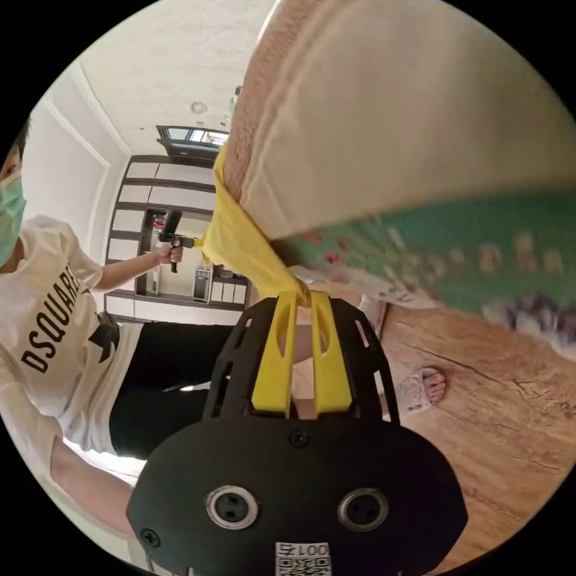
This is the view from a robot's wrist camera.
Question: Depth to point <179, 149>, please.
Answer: 2885 mm, roughly.

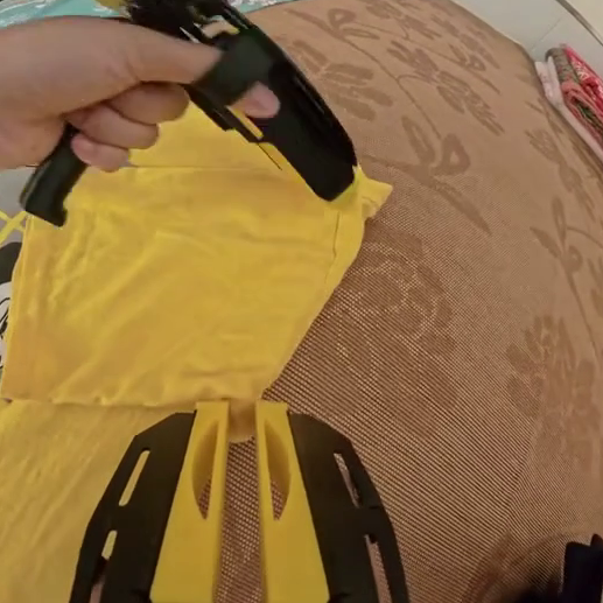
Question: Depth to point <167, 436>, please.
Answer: 87 mm, roughly.

